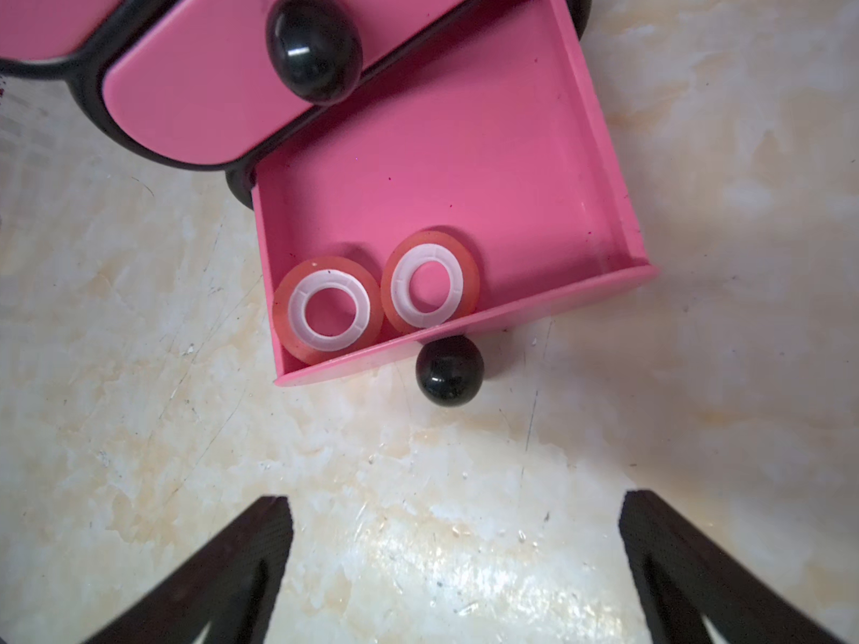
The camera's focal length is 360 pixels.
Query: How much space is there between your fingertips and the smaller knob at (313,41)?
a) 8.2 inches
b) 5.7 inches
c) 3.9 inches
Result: b
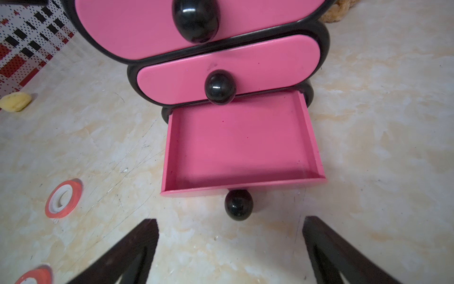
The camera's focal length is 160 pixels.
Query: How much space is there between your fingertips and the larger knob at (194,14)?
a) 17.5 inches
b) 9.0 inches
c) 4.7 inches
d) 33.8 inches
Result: c
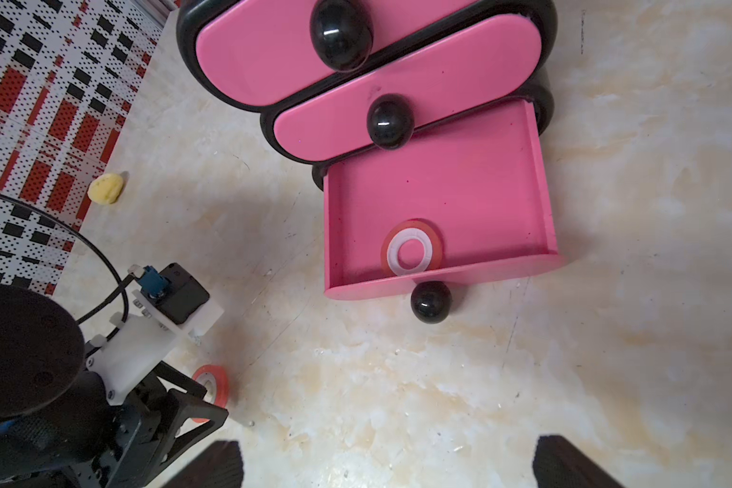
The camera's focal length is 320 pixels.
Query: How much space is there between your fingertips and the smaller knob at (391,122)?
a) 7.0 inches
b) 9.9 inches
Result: a
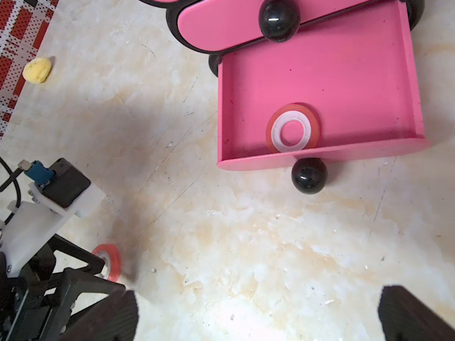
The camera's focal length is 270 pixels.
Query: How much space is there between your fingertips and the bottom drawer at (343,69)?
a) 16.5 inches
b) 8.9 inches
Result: b
